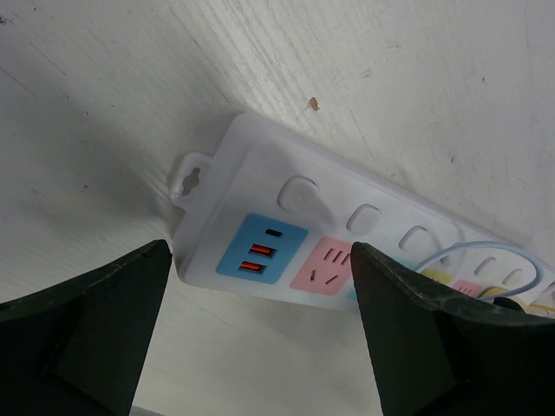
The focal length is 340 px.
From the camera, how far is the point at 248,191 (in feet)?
0.445

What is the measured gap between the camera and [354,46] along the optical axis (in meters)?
0.151

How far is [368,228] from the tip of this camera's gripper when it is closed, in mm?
57

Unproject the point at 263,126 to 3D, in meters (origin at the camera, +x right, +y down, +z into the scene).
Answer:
(-0.003, -0.033, 0.133)

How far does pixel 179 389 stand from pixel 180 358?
3.5 centimetres

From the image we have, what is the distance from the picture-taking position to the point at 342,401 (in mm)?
334

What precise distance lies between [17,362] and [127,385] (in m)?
0.054

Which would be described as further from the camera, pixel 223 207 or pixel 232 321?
pixel 232 321

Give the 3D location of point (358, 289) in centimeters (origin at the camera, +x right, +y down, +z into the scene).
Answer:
(3.6, 3.2, 13.9)

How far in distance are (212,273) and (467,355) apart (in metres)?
0.110

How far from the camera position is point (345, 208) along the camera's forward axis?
0.158m

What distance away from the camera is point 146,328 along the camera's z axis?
0.407ft

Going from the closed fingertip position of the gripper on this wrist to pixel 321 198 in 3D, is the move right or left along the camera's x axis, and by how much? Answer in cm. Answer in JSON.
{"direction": "right", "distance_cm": 2.7}

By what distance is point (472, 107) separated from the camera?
7.58 inches

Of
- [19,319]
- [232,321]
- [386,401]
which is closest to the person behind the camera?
[19,319]

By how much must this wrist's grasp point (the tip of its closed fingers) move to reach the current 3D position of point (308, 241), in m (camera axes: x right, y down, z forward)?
(0.023, -0.002, 0.012)

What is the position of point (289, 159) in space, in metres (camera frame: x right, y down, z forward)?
(0.007, -0.021, 0.134)

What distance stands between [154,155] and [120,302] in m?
0.068

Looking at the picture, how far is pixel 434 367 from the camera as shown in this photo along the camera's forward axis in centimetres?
7.4

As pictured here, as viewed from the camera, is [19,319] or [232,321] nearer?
[19,319]

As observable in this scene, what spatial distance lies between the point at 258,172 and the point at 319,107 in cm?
5.3

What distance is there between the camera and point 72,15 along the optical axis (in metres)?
0.114

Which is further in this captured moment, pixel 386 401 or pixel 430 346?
pixel 386 401

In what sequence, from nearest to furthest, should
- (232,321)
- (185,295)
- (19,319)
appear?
(19,319)
(185,295)
(232,321)

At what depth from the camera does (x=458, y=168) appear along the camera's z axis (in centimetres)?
21.5

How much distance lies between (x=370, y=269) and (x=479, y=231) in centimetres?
13.7

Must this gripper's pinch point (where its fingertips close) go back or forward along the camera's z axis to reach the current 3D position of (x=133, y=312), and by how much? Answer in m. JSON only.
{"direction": "back", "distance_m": 0.036}
